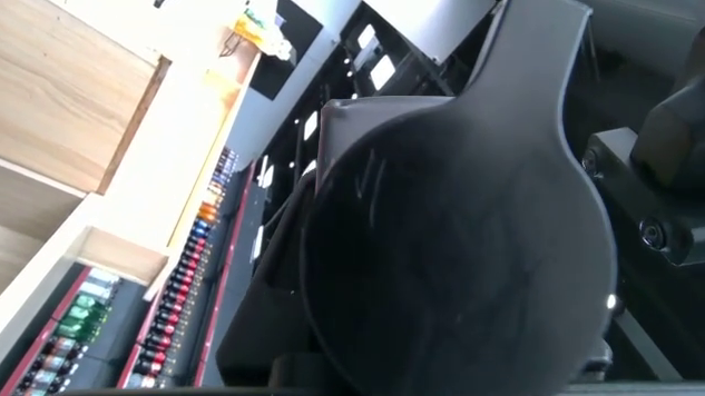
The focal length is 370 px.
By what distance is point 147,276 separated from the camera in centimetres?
83.0

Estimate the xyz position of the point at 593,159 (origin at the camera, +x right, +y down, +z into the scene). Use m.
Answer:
(0.162, -0.026, 0.243)

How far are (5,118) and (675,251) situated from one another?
0.855m

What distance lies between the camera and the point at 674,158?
189 mm

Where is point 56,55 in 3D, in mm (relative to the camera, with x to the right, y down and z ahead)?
(-449, -217, 546)

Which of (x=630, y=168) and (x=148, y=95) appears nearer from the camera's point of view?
(x=630, y=168)

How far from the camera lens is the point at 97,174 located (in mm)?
665

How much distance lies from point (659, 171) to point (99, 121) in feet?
2.410

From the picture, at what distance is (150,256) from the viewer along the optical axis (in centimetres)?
80.6

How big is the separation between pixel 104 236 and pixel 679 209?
88.1 centimetres

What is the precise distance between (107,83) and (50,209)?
29.2 cm

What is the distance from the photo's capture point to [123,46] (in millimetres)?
549

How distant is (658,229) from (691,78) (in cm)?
8.2

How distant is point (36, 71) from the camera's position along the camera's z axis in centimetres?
55.7

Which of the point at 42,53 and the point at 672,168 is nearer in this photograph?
the point at 672,168

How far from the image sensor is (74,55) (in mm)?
549

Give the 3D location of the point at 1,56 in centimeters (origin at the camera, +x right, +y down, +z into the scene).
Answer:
(-52.4, -21.2, 54.0)

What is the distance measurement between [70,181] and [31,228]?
13.1cm

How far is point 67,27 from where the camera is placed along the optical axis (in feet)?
1.730

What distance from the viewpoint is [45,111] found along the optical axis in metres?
0.593

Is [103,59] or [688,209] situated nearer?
[688,209]
